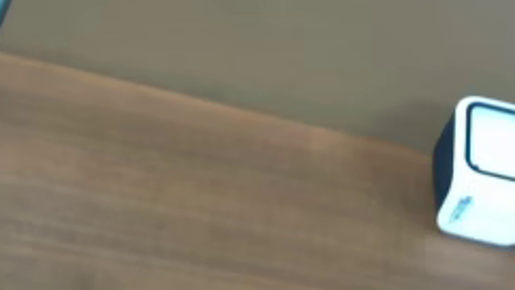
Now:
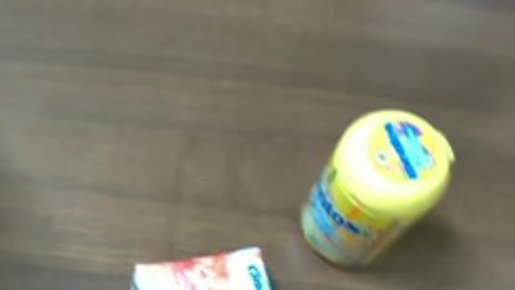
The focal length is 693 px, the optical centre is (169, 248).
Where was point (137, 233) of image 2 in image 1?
out of view
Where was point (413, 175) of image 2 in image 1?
out of view
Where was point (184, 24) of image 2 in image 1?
[280, 245]
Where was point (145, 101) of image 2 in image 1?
out of view
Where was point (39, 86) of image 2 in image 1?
[173, 277]
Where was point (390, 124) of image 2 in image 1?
out of view
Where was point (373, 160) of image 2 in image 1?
out of view
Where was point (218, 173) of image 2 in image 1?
out of view
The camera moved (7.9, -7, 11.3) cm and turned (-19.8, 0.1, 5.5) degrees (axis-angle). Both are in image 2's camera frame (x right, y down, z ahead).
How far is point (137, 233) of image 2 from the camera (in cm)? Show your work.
In image 1: out of view, so can't triangulate
Depth ≈ 41.3 cm
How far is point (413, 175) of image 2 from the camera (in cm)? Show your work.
In image 1: out of view, so can't triangulate
Depth ≈ 33.9 cm
